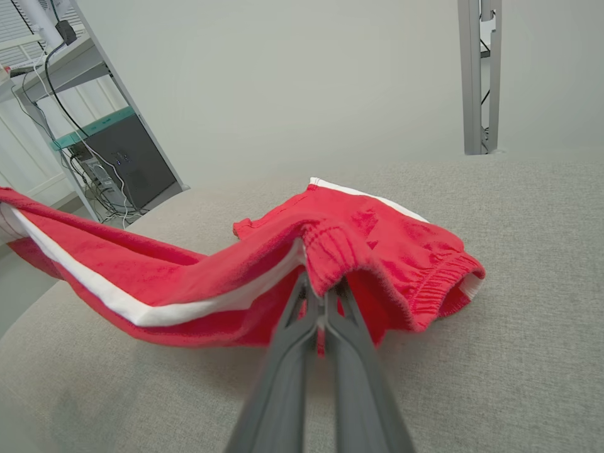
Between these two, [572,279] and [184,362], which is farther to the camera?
[184,362]

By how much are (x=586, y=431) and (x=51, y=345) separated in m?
0.511

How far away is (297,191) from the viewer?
0.492m

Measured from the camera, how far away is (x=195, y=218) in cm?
55.5

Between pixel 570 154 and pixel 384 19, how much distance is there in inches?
16.50

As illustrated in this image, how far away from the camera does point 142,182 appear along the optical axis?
5.243 feet

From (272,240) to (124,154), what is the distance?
1.689m

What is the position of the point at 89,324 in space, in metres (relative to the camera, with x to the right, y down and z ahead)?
(-0.264, 0.122, 0.388)

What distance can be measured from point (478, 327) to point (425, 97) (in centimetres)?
56.2

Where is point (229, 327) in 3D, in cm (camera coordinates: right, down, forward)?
(-3.6, 5.0, 15.6)

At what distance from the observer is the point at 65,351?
0.362 metres

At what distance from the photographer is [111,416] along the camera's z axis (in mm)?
267

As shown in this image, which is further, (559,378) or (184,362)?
(184,362)

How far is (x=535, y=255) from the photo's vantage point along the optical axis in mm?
231

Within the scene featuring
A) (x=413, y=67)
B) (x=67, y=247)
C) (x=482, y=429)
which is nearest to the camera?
(x=482, y=429)

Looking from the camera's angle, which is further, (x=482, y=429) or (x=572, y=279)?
(x=572, y=279)

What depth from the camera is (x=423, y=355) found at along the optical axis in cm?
20.3

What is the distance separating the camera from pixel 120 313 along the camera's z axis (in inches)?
6.64

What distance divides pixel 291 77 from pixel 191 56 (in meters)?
0.279

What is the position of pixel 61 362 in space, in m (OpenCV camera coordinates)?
(-0.270, 0.153, 0.348)

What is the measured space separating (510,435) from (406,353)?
70 millimetres

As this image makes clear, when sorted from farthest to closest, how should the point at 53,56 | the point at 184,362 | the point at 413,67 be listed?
the point at 53,56 → the point at 413,67 → the point at 184,362

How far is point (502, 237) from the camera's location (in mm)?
257
